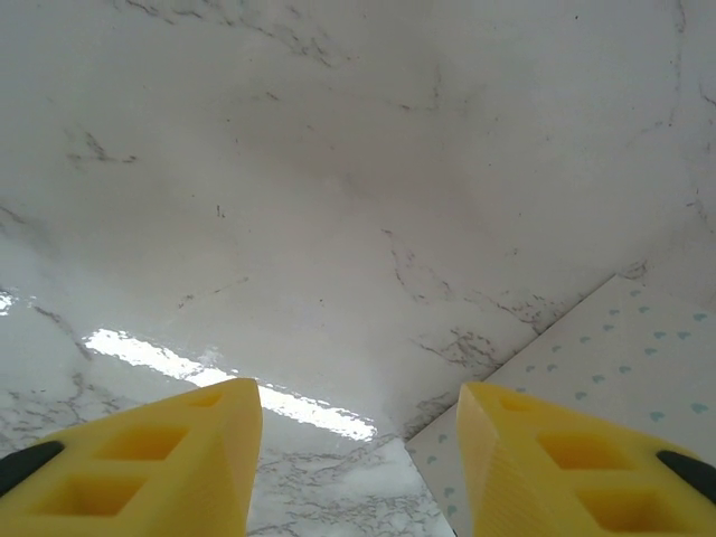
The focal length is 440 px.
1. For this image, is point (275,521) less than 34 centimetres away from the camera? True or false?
True
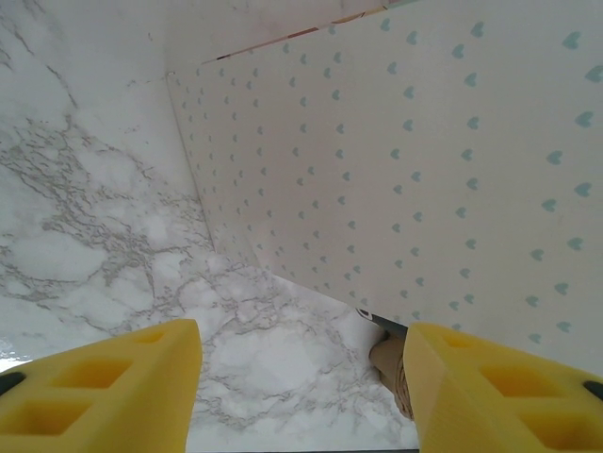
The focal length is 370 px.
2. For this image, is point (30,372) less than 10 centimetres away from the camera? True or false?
True
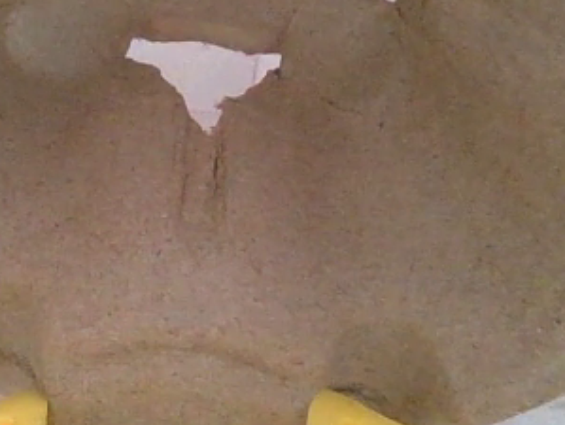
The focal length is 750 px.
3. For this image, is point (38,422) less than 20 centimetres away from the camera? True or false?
True
